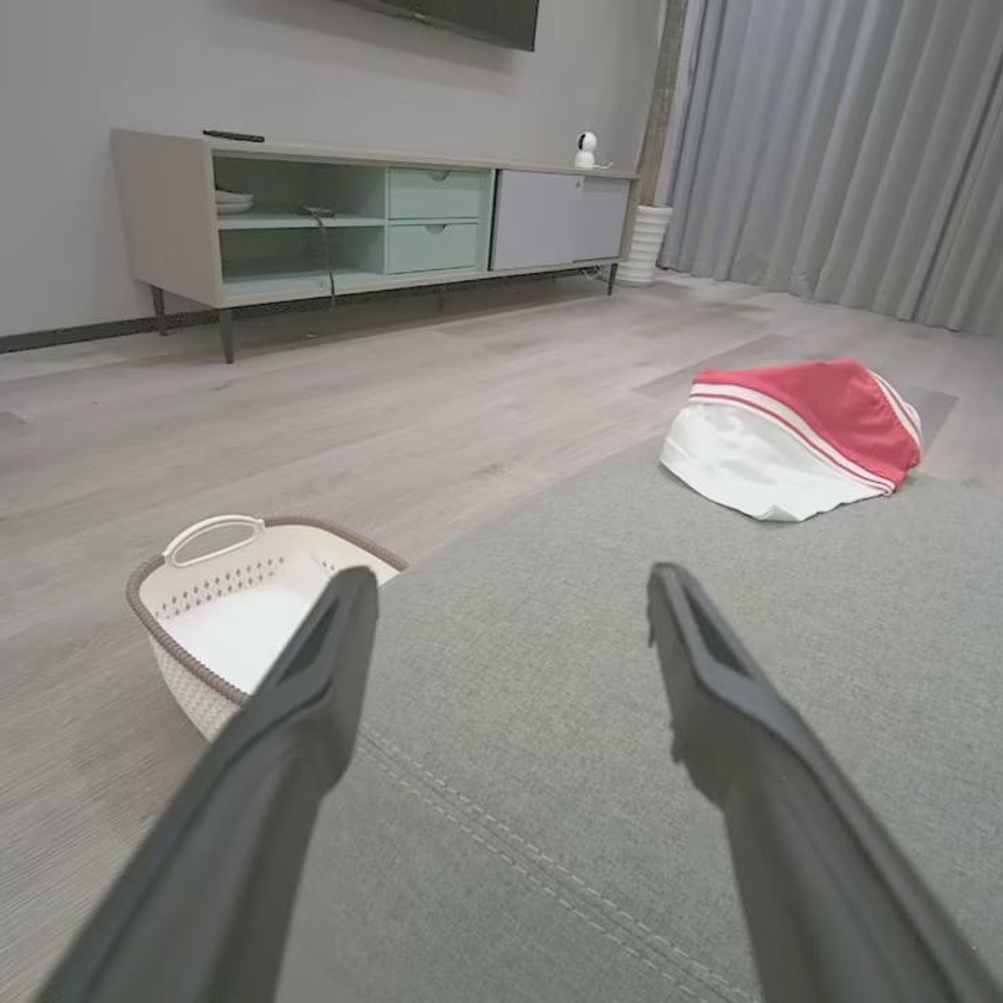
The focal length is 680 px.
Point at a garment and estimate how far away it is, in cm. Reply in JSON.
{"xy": [791, 443], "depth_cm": 48.1}
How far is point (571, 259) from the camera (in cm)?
272.4
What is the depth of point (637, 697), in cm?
28.8
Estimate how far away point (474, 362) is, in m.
1.96
